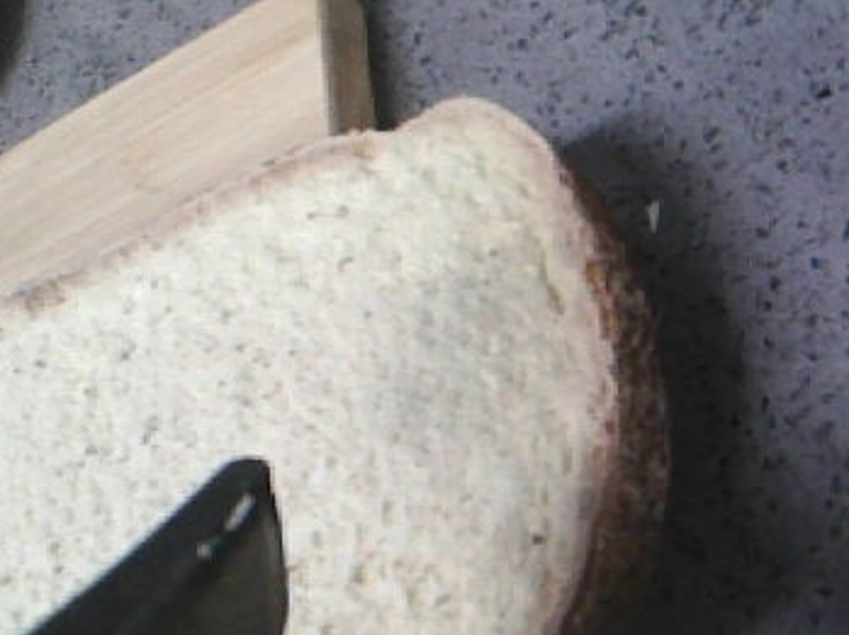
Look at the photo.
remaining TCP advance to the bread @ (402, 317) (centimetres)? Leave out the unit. 6.5
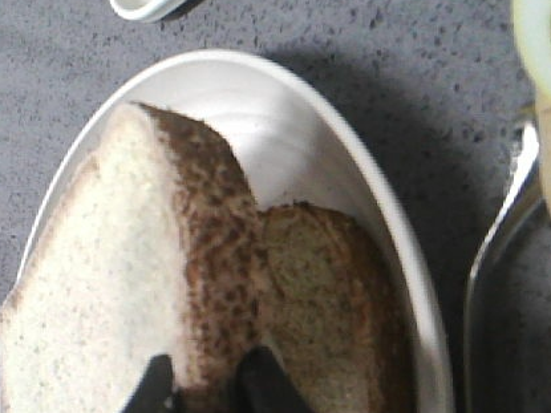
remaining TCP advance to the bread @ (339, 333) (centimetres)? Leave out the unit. 2.2
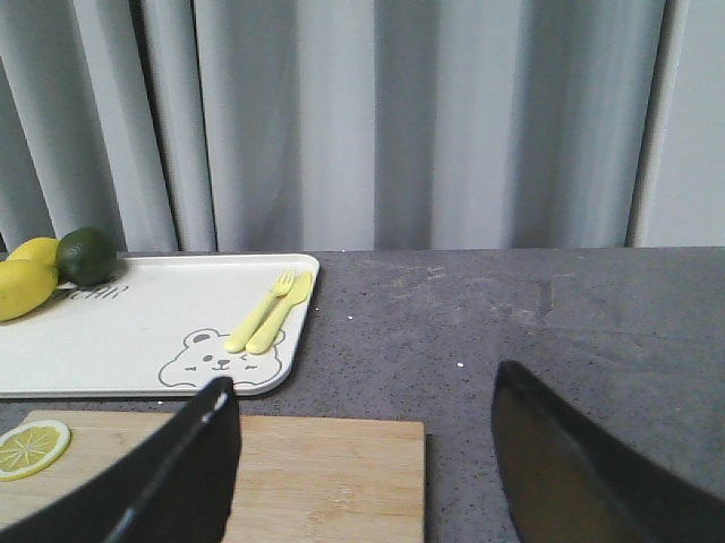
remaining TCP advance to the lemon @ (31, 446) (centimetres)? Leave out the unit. 24.5
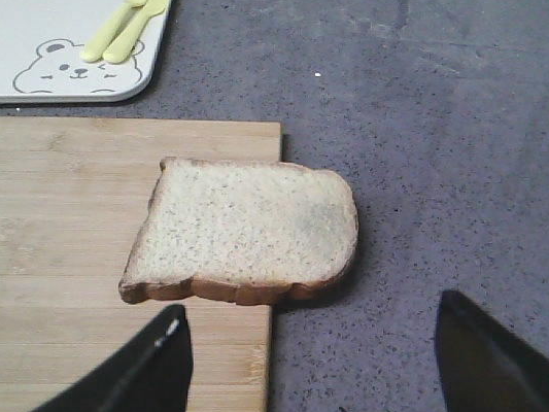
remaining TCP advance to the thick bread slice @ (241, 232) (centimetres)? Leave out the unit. 19.1
